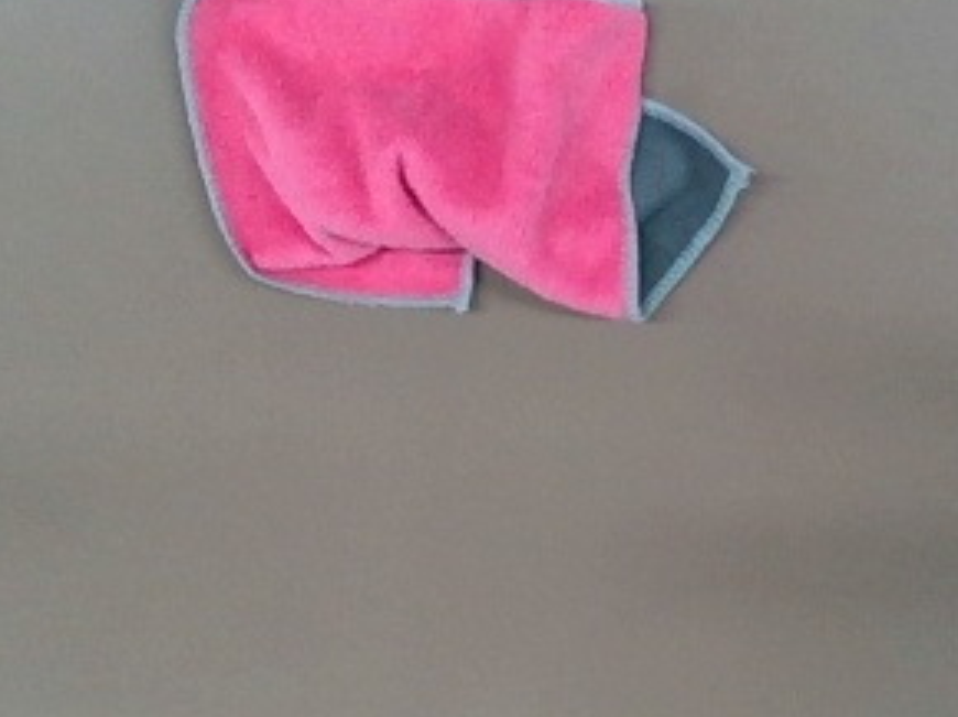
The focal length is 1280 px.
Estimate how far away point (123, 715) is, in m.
0.635
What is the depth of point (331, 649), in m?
0.624
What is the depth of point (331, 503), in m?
0.605
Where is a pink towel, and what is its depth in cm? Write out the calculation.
Location: (401, 133)
Edge pixels: (193, 116), (748, 172)
Span in the image = √((748 - 193)² + (172 - 116)²) = 558 px
Actual span ≈ 24.2 cm
Depth = focal length · actual span / span in the image = 1280 · 24.2 / 558 = 55.5 cm
